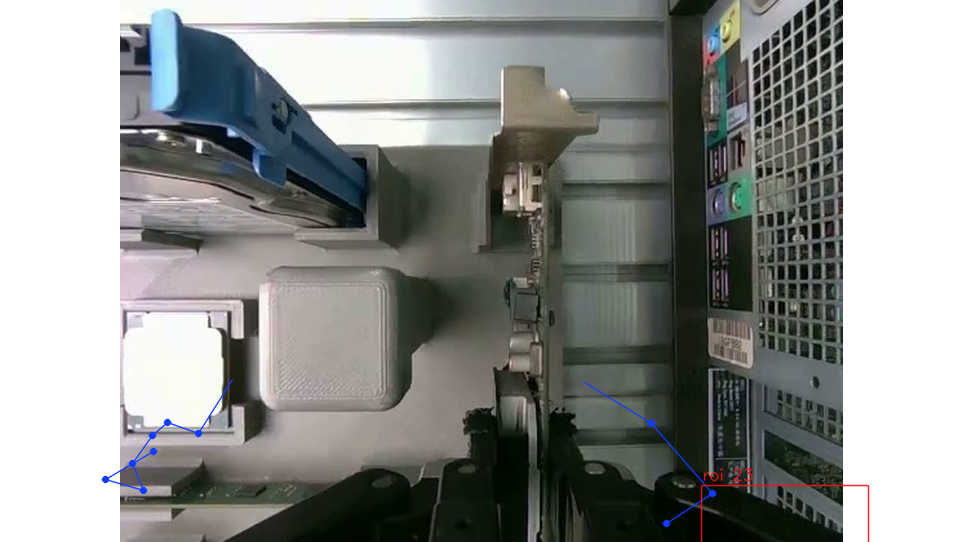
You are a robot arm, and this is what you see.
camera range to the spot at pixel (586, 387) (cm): 24.5
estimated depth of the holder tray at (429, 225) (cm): 24.1
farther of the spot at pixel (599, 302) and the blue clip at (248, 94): spot at pixel (599, 302)
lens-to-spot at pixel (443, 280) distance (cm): 24.0
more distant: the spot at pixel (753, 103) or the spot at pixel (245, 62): spot at pixel (753, 103)
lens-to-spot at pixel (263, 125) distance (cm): 10.4
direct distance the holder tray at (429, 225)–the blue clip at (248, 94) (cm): 14.7
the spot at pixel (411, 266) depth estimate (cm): 24.0
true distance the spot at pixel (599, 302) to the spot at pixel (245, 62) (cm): 18.9
